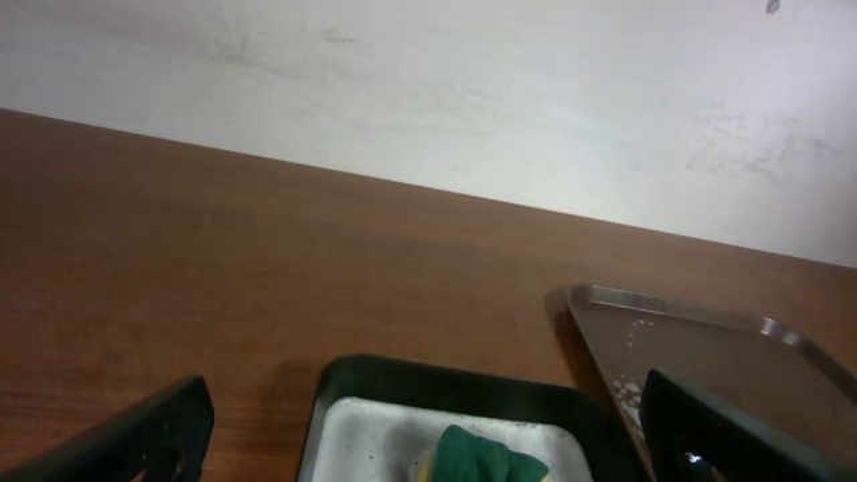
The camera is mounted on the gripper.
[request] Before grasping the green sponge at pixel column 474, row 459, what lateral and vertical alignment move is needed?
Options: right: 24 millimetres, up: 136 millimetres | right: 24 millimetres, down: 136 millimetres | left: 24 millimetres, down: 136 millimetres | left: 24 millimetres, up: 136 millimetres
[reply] right: 24 millimetres, down: 136 millimetres
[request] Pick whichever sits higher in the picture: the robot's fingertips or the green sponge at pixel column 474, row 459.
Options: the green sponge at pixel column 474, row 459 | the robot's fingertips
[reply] the robot's fingertips
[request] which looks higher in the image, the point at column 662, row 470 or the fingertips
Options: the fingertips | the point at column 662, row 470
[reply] the fingertips
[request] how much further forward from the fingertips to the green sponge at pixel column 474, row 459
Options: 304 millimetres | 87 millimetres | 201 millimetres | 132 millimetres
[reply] 87 millimetres
